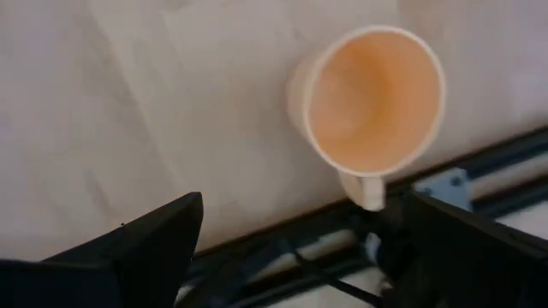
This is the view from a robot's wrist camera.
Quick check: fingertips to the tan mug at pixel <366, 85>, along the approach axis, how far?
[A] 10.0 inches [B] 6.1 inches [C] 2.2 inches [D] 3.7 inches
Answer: B
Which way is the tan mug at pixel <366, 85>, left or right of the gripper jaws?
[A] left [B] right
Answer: B
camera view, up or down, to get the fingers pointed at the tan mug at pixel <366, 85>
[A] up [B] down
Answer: A
